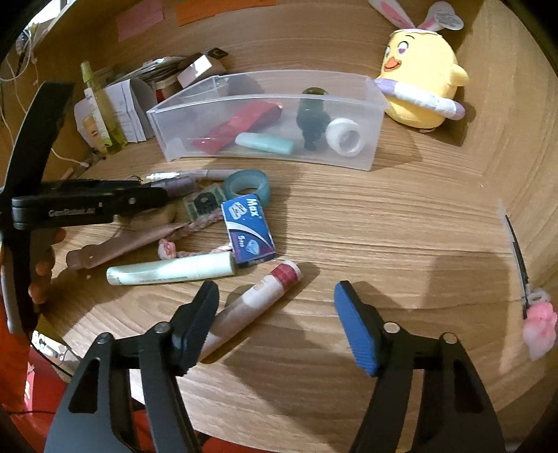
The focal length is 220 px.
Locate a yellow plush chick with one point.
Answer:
[422, 66]

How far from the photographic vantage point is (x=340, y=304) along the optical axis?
0.331ft

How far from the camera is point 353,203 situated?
0.561 ft

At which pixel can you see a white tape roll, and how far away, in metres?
[345,136], 0.175 metres

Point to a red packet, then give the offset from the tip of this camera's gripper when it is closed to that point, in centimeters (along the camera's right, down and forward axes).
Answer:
[237, 127], offset (-3.9, -14.1, 6.8)

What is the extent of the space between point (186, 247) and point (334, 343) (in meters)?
0.125

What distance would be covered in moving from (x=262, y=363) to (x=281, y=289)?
0.145 feet

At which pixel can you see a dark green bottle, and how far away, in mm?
[312, 118], 171 mm

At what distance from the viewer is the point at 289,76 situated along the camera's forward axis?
260mm

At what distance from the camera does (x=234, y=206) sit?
153 mm

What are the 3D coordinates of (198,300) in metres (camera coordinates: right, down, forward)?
(-0.034, 0.031, 0.089)

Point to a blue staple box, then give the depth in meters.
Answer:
(249, 227), 0.147 meters

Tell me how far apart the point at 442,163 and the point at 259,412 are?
1.016 ft

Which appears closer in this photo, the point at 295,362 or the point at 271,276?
the point at 295,362

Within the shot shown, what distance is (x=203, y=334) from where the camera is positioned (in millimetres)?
81

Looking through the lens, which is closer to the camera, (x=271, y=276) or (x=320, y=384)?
(x=320, y=384)

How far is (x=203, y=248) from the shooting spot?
6.15 inches

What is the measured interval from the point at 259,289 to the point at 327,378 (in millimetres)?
63

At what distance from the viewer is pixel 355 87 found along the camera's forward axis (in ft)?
0.811

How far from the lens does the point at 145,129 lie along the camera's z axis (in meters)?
0.310

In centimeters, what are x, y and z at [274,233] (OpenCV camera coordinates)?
(0.0, 0.1, 15.9)

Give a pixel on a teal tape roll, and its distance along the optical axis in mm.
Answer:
[248, 185], 189 mm

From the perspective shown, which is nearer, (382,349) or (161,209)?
(382,349)
